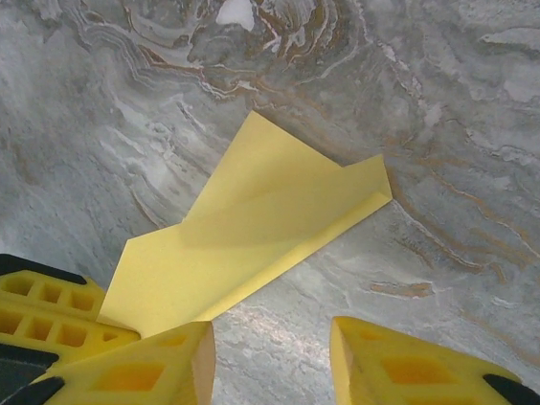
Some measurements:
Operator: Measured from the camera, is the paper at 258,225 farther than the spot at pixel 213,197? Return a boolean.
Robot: False
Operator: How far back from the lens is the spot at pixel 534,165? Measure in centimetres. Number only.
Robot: 13.6
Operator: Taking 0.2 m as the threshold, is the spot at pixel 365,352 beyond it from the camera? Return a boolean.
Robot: False
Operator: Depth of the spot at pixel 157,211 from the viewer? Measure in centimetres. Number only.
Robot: 19.9
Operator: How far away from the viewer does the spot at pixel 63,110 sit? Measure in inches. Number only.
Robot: 8.8
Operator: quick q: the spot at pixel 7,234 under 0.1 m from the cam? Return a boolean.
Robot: False
